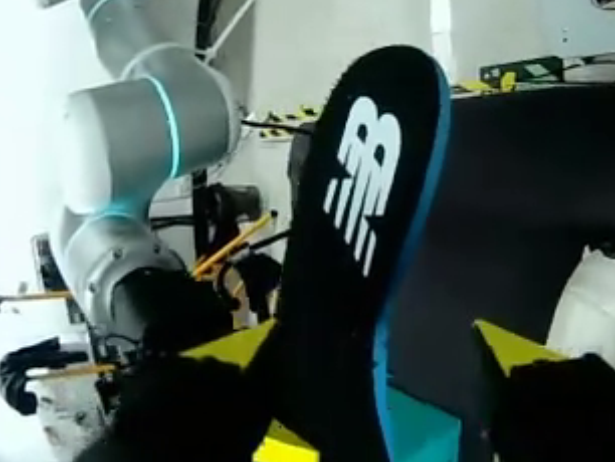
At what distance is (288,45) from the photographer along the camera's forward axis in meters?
2.168

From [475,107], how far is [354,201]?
35.8 centimetres

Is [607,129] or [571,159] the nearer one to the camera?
[607,129]

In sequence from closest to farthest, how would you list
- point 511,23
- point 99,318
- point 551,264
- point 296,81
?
point 99,318 < point 551,264 < point 511,23 < point 296,81

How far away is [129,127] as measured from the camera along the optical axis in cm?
31.3

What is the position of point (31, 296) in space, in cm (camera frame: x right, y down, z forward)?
(-155.2, 41.0, 198.3)

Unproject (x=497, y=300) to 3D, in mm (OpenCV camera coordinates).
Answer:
(211, 83, 442)

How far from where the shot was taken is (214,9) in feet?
9.914

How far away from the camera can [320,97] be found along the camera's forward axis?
1.969 m

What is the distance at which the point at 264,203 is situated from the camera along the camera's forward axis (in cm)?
256.5

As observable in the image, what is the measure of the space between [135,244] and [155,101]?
11.8 centimetres

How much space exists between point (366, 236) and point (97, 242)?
0.253 meters

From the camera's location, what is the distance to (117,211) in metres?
0.344

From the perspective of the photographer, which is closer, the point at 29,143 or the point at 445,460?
the point at 445,460

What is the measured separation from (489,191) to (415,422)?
1.037ft

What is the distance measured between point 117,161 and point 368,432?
0.886ft

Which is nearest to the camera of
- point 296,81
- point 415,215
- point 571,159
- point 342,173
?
point 415,215

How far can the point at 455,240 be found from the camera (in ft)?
1.586

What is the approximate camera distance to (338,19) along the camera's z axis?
5.879 ft

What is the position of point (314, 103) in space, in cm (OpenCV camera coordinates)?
(2.7, -62.2, 201.2)

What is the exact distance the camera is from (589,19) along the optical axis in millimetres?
802

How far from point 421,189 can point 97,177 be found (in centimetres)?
27.8

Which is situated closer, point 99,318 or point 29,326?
point 99,318
